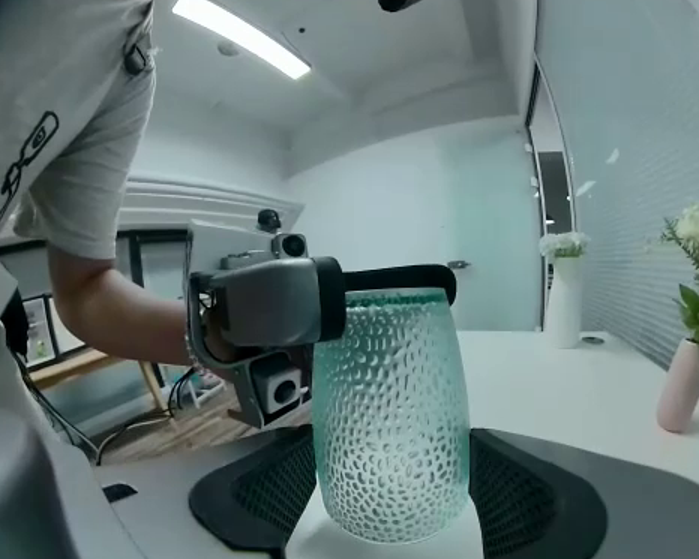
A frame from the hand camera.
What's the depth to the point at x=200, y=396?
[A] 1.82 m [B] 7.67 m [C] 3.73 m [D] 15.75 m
A
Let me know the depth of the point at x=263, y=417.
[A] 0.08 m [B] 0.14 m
B
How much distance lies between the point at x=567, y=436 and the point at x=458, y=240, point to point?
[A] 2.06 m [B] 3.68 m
A
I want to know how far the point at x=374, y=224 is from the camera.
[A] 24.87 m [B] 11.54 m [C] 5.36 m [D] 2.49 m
D
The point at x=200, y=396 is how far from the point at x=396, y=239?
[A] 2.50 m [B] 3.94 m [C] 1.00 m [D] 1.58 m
A
